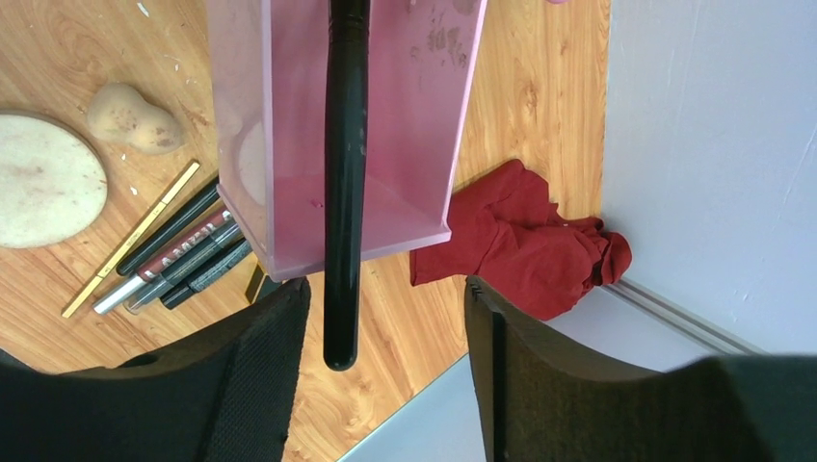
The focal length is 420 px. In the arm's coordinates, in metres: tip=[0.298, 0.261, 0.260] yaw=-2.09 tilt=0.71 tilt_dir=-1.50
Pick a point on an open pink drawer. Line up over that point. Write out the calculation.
Open pink drawer: at (414, 115)
Spot straight below the gripper: (219, 133)
Offset right in the image ≈ 0.037 m
Offset up in the image ≈ 0.048 m
Image right, in the arm's axes = (cos(yaw), sin(yaw)) = (cos(-2.09), sin(-2.09)) = (-0.496, -0.868)
Image up, in the arm's axes = (-sin(yaw), cos(yaw)) = (0.868, -0.496)
Move = offset right · image right + offset up · image up = 0.037 · (-0.496, -0.868) + 0.048 · (0.868, -0.496) = (0.023, -0.056) m
Target = tip + move = (0.298, 0.261) + (0.023, -0.056) = (0.321, 0.205) m
Distance to move = √(0.023² + (-0.056)²) = 0.061 m
Already lined up (within 0.02 m)? 0.061 ≥ 0.02, so no
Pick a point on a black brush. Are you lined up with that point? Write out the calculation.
Black brush: at (340, 193)
Spot straight below the gripper: (219, 133)
Offset right in the image ≈ -0.017 m, ignoring height (the point only appears right of the landing spot because of the viewpoint)
Offset up in the image ≈ 0.041 m, ignoring height (the point only appears below the landing spot because of the viewpoint)
Image right, in the arm's axes = (cos(yaw), sin(yaw)) = (cos(-2.09), sin(-2.09)) = (-0.496, -0.868)
Image up, in the arm's axes = (-sin(yaw), cos(yaw)) = (0.868, -0.496)
Move = offset right · image right + offset up · image up = -0.017 · (-0.496, -0.868) + 0.041 · (0.868, -0.496) = (0.044, -0.006) m
Target = tip + move = (0.298, 0.261) + (0.044, -0.006) = (0.342, 0.255) m
Distance to move = √(0.044² + (-0.006)²) = 0.044 m
Lined up (within 0.02 m)? 0.044 ≥ 0.02, so no
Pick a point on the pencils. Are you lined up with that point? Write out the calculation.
Pencils: at (178, 250)
Spot straight below the gripper: (219, 133)
Offset right in the image ≈ -0.051 m
Offset up in the image ≈ -0.084 m
Image right, in the arm's axes = (cos(yaw), sin(yaw)) = (cos(-2.09), sin(-2.09)) = (-0.496, -0.868)
Image up, in the arm's axes = (-sin(yaw), cos(yaw)) = (0.868, -0.496)
Move = offset right · image right + offset up · image up = -0.051 · (-0.496, -0.868) + (-0.084) · (0.868, -0.496) = (-0.048, 0.086) m
Target = tip + move = (0.298, 0.261) + (-0.048, 0.086) = (0.250, 0.347) m
Distance to move = √((-0.048)² + 0.086²) = 0.098 m
Lined up (within 0.02 m)? 0.098 ≥ 0.02, so no
